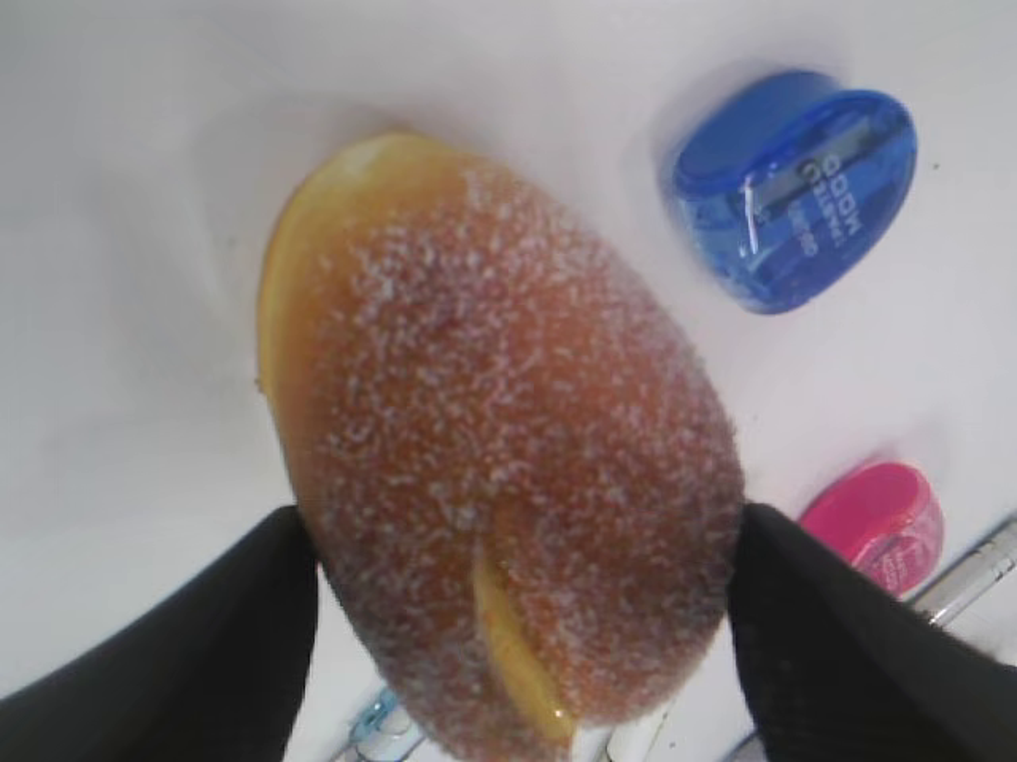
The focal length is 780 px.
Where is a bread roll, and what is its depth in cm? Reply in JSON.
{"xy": [501, 477], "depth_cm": 9.5}
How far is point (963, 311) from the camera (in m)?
0.202
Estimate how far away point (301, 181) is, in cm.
12.6
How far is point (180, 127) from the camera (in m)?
0.115
